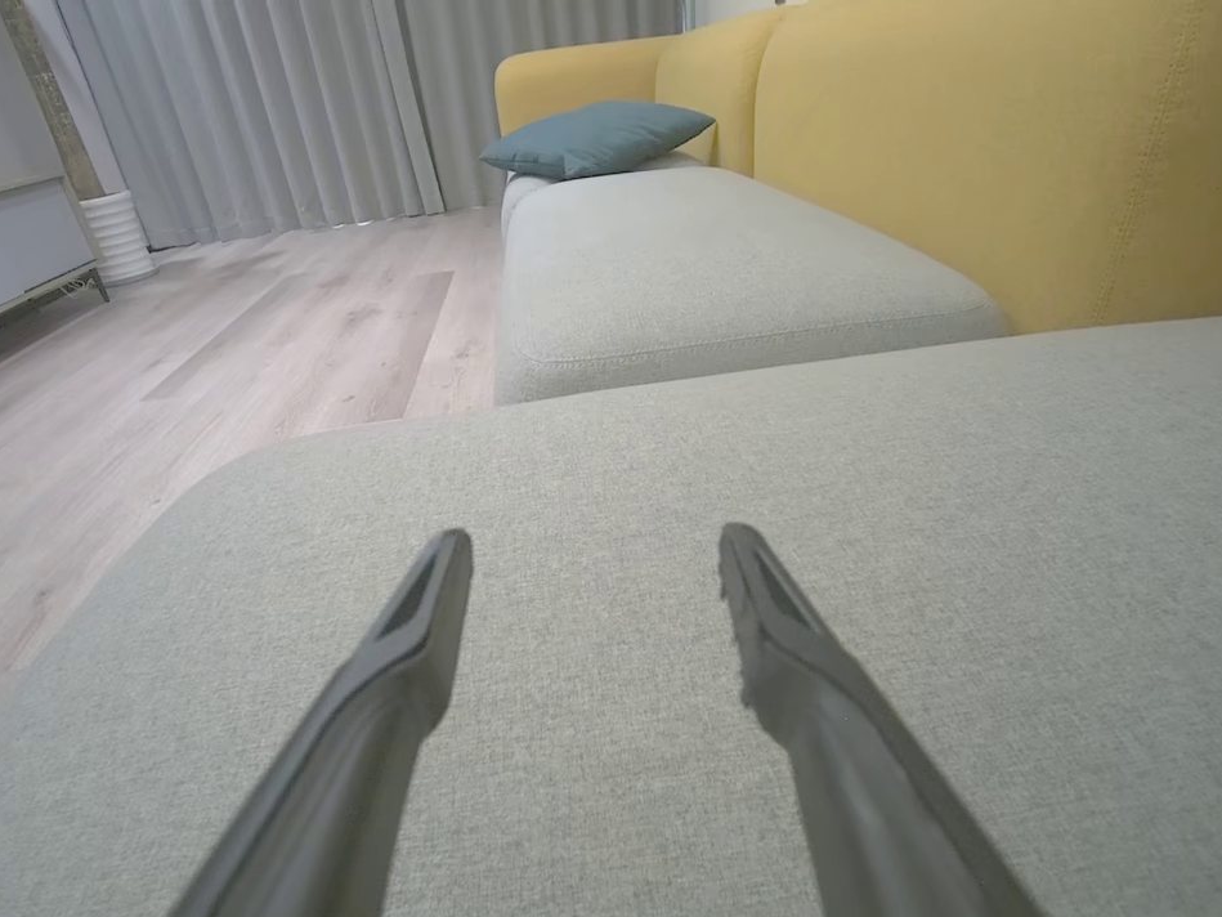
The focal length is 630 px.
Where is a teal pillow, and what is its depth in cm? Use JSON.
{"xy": [599, 134], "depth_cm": 157.4}
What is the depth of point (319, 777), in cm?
6.1
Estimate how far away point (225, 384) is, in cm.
160.8
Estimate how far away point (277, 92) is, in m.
3.127
